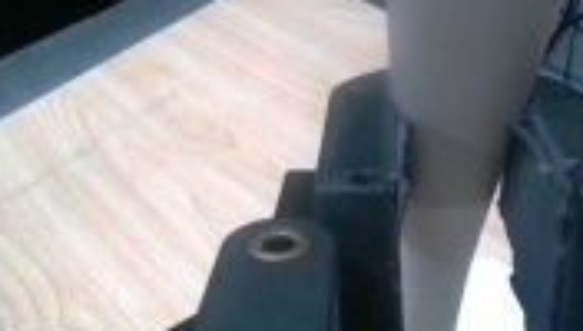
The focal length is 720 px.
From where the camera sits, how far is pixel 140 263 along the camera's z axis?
0.463m

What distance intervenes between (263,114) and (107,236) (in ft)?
0.469

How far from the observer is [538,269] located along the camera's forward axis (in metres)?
0.082

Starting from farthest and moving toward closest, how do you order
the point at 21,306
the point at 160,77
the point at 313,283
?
1. the point at 160,77
2. the point at 21,306
3. the point at 313,283

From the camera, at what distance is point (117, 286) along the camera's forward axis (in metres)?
0.453

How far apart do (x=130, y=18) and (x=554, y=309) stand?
1578 millimetres

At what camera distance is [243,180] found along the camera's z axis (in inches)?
19.73

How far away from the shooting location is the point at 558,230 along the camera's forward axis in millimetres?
74

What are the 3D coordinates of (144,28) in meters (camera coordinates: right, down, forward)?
(-0.305, -0.291, 1.546)

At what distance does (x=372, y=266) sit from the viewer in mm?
78

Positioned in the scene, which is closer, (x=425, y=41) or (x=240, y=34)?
(x=425, y=41)

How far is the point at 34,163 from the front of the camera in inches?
21.16

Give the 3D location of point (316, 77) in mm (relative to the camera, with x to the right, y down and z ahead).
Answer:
(21, -70, 570)

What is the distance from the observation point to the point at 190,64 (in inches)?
23.58

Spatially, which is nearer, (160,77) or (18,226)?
(18,226)

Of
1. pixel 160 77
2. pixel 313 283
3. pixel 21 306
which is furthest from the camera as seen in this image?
pixel 160 77

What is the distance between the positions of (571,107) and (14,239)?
0.456 meters

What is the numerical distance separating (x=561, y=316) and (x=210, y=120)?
48.2 centimetres

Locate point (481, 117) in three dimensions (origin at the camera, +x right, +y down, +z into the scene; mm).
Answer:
(23, -6, 84)

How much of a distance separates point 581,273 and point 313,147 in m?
0.441

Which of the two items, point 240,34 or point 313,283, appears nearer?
point 313,283

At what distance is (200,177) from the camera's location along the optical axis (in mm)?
509

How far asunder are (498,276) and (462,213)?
0.326 metres
